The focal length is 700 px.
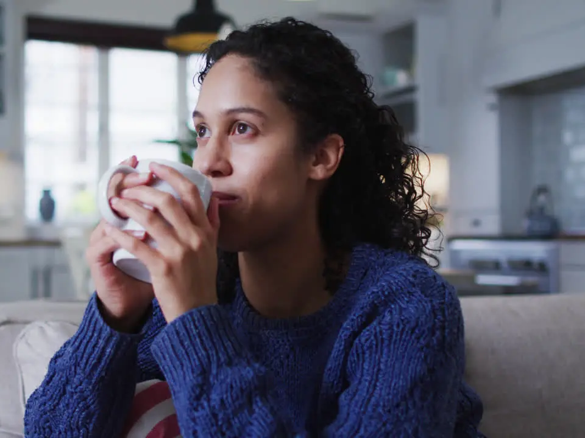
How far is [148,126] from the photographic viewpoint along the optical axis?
540 centimetres

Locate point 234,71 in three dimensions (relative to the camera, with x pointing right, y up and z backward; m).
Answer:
(-0.07, 0.19, -0.89)

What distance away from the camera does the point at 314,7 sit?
534cm

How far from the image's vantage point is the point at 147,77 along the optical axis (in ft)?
17.7

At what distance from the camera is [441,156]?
554 centimetres

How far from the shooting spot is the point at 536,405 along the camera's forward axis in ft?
3.93

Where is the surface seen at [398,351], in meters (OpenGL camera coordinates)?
(0.11, -0.14, -0.77)

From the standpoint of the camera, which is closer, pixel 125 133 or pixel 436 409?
pixel 436 409

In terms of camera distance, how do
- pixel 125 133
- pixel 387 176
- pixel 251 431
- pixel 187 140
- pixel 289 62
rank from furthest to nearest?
pixel 125 133
pixel 187 140
pixel 387 176
pixel 289 62
pixel 251 431

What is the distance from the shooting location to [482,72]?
5011 millimetres

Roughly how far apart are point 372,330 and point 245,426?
19 centimetres

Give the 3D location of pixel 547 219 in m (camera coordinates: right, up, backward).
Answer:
(1.56, -0.01, -4.41)

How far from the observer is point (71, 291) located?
4.42 m

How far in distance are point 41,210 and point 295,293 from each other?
429cm

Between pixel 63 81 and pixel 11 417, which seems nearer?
pixel 11 417

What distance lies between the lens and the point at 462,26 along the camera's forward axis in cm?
524

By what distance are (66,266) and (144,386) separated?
3.68 m

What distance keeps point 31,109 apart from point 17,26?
618mm

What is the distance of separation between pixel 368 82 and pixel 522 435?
0.63 m

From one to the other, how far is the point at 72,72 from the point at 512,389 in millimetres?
4644

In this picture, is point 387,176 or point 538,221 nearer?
point 387,176

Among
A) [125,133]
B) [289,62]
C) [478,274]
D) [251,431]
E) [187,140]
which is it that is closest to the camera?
[251,431]

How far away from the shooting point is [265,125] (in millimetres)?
873
